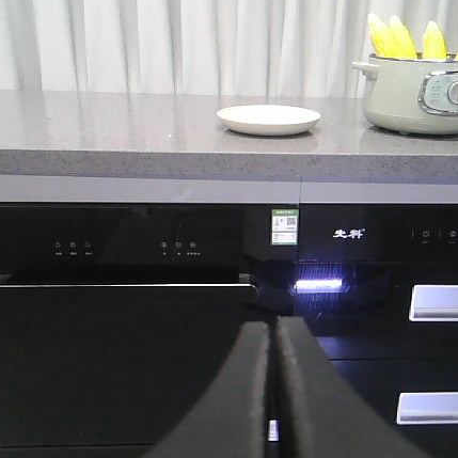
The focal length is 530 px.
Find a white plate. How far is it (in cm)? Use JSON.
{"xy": [240, 122], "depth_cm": 94.0}
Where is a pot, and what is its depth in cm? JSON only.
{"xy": [413, 95], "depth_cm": 92.2}
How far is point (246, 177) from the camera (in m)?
0.842
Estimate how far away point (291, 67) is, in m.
1.401
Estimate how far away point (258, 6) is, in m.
1.353
